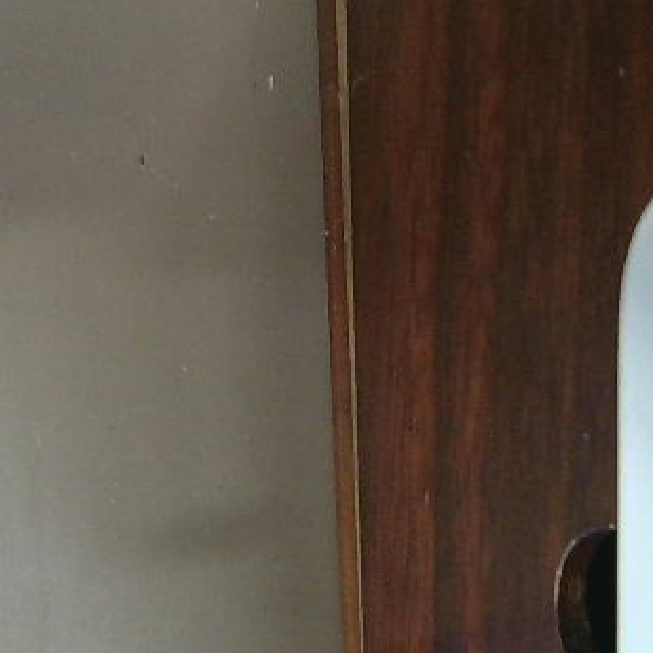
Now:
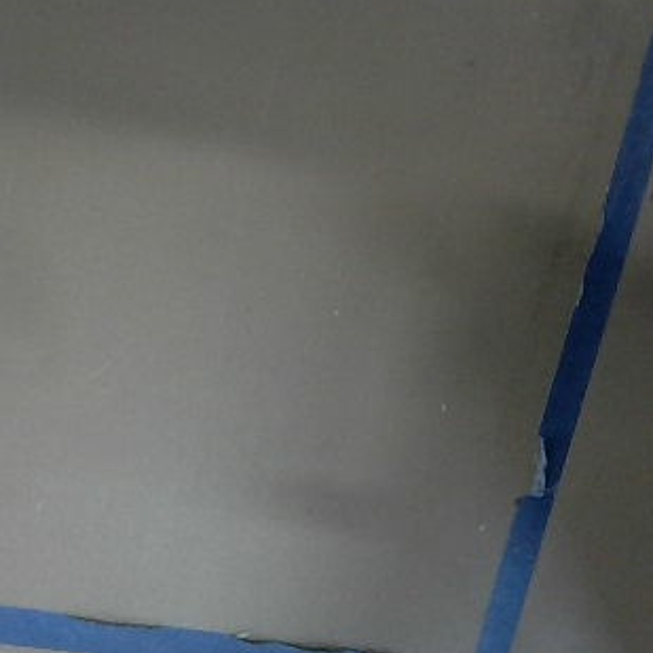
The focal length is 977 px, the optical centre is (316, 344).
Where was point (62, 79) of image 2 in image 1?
out of view
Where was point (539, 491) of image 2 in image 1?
out of view
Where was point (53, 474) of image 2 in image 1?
out of view
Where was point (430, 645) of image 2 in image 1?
out of view
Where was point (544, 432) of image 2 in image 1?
out of view
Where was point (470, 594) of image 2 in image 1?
out of view
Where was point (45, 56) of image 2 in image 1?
out of view
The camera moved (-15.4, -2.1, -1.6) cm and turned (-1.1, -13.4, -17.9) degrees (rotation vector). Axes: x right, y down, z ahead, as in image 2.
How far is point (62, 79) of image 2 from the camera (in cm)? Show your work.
Same point in image 1: out of view, so can't triangulate
Depth by eye ≈ 21.2 cm
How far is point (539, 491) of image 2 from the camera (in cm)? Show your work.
Same point in image 1: out of view, so can't triangulate
Depth by eye ≈ 25.8 cm
